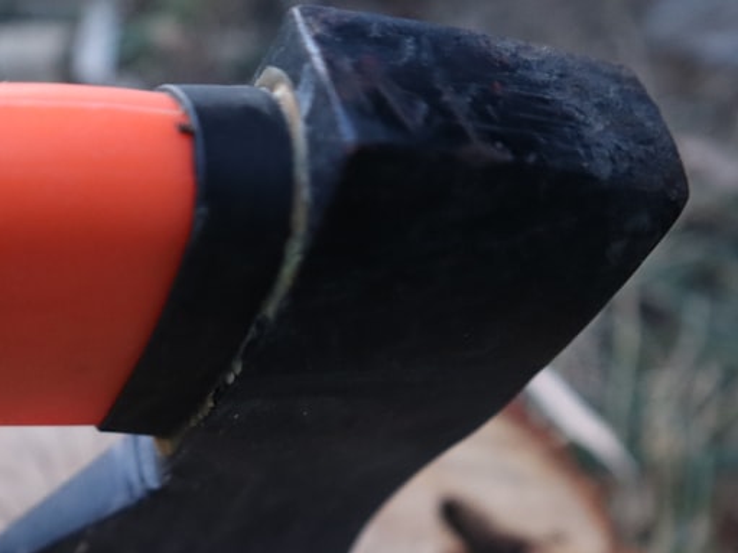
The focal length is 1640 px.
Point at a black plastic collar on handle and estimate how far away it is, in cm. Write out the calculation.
Location: (215, 259)
Endpoints: (163, 435), (265, 91)
Size in pixels = √((265 - 163)² + (435 - 91)²) = 359 px
True size ≈ 5.0 cm
Distance = focal length · true size / size in pixels = 1640 · 5.0 / 359 = 22.8 cm
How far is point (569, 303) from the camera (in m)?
0.248
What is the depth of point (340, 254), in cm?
22.8
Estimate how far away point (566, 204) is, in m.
0.232
